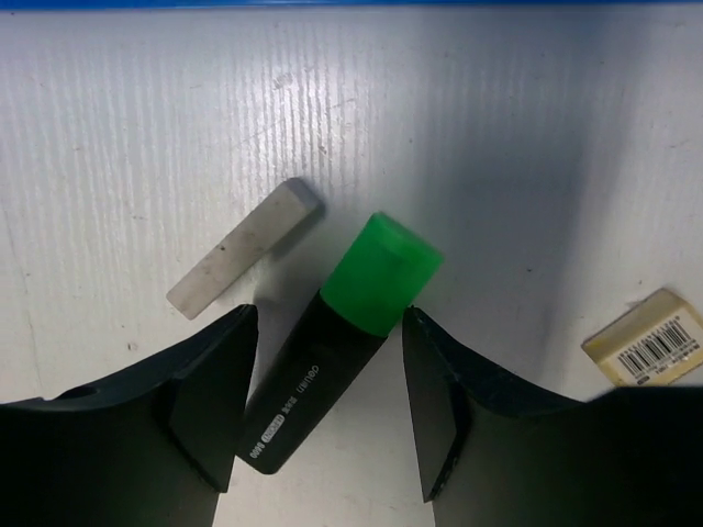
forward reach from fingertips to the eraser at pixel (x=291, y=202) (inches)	0.5
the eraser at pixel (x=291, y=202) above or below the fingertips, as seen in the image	above
